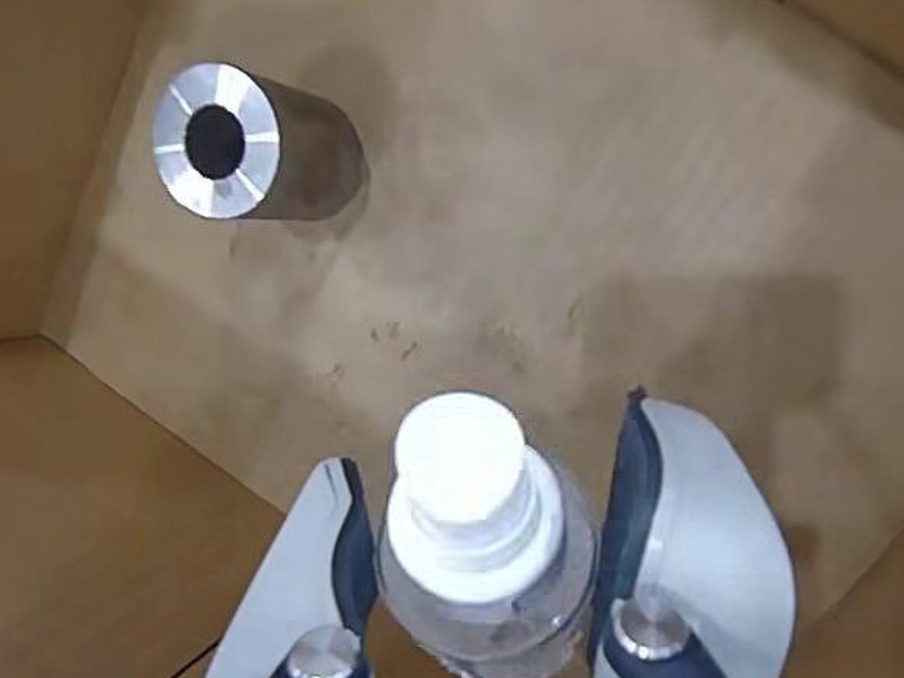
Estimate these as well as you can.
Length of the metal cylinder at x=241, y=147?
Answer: I'd put the metal cylinder at x=241, y=147 at 5.8 cm.
